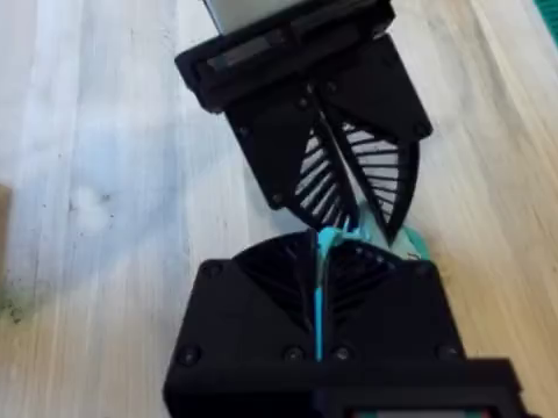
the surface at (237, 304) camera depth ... 0.137 metres
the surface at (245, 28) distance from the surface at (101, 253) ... 0.218 metres
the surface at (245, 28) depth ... 0.175 metres
